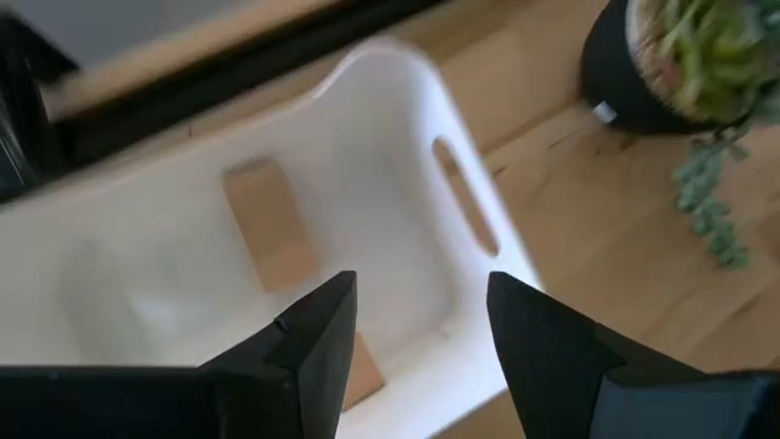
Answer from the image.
Query: The white tray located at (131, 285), left or right of the fingertips, and how much? Don't use digits.
Result: one hundred forty millimetres to the left
Query: Distance from the jaw tips to the white tray along the approach axis? Don't use digits.
Result: seventy-five millimetres
